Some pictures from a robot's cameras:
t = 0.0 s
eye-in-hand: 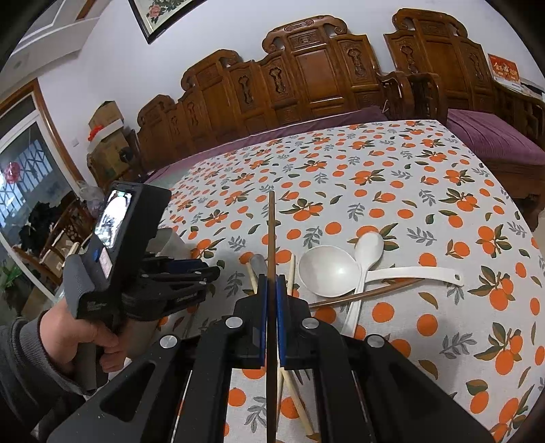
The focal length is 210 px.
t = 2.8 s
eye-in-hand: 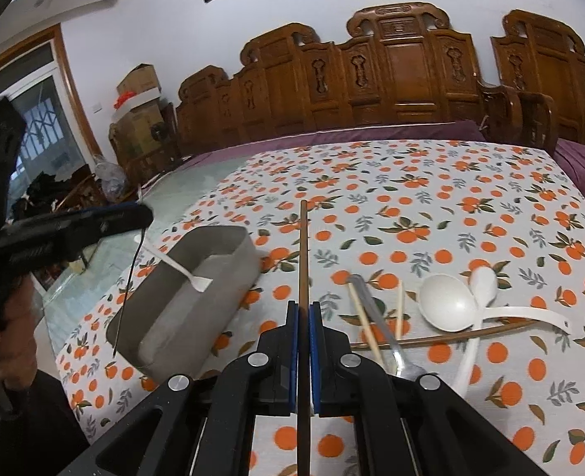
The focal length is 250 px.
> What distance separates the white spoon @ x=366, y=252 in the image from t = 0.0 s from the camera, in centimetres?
19.6 centimeters
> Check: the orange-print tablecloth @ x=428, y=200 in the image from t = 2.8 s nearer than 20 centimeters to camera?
no
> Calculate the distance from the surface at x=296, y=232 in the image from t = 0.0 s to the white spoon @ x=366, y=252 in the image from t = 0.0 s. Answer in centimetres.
10.5 centimeters
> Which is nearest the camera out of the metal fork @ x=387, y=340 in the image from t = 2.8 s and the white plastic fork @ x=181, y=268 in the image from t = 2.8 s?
the metal fork
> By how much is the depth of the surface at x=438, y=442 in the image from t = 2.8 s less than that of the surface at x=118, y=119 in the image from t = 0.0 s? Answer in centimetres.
146.8 centimeters
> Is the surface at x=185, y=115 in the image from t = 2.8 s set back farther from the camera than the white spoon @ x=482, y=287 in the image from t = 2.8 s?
yes
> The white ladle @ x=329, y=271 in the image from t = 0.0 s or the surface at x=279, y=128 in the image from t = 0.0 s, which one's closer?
the white ladle @ x=329, y=271 in the image from t = 0.0 s
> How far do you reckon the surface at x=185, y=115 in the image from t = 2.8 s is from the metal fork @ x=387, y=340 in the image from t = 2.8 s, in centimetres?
212.6 centimeters
